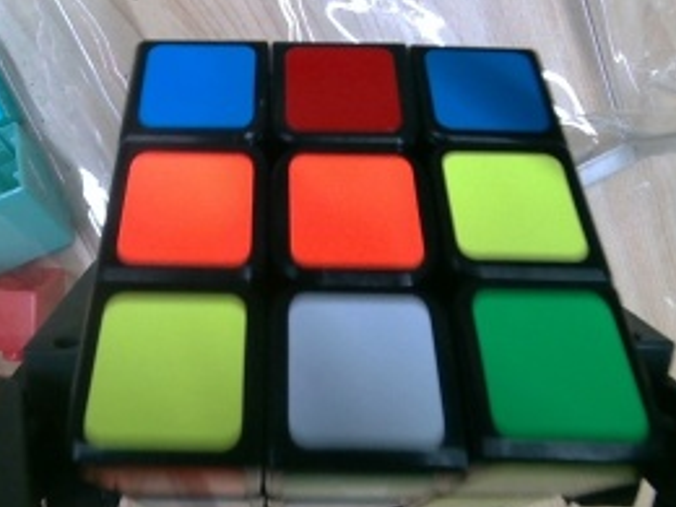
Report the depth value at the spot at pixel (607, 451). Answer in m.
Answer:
0.064 metres
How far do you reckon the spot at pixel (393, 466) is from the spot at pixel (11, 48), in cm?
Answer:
17.8 centimetres
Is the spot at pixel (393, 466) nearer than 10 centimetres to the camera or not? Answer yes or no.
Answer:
Yes
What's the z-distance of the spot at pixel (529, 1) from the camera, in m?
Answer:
0.205 metres
